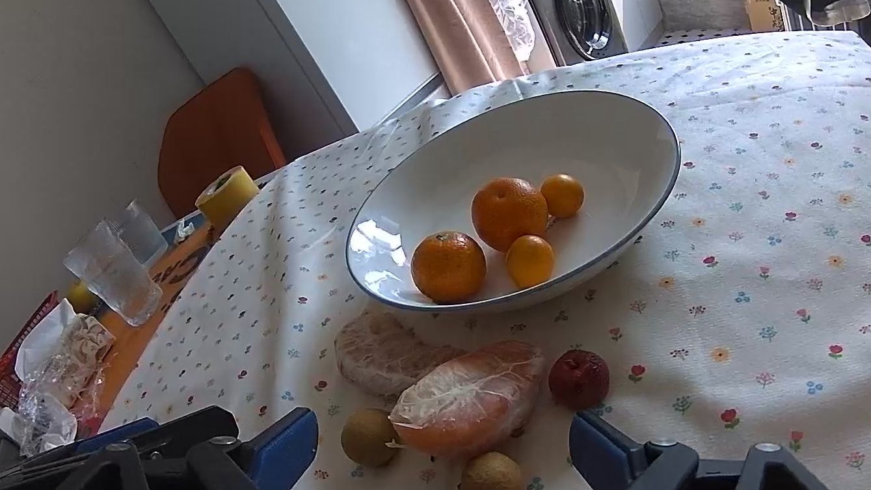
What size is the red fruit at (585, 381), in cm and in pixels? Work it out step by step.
Actual size ≈ 2.5 cm
Opposite edges: (552, 367), (608, 392)
Size in pixels = sqrt((608 - 552)^2 + (392 - 367)^2) = 61 px
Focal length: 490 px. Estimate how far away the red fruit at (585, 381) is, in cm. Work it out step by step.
Distance = focal length * actual size / size in pixels = 490 * 2.5 / 61 = 20.1 cm
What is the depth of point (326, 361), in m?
0.29
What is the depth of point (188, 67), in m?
1.18
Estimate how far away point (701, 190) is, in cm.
24.6
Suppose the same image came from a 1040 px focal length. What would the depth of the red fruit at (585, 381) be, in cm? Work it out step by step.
Distance = focal length * actual size / size in pixels = 1040 * 2.5 / 61 = 42.6 cm
